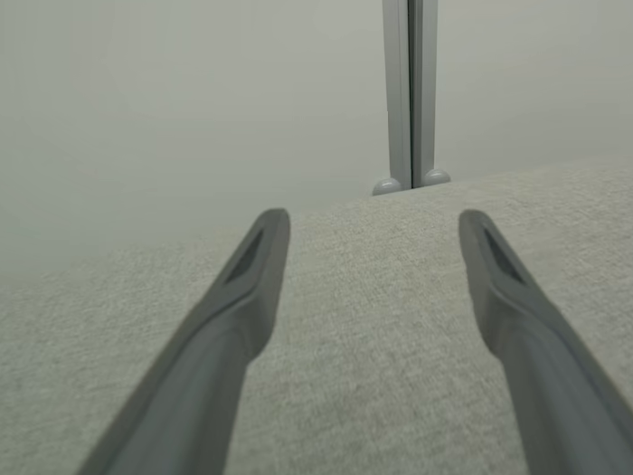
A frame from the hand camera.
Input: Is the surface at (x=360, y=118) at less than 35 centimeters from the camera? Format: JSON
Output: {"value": false}
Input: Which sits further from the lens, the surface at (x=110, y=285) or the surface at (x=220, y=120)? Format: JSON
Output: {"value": "surface at (x=220, y=120)"}
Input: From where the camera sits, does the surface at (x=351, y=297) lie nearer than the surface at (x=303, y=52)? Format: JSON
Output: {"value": true}
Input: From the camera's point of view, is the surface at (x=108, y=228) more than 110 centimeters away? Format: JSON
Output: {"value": false}
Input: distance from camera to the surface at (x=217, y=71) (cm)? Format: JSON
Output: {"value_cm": 45.6}
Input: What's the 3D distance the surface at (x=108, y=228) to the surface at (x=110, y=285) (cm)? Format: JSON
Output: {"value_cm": 31.5}
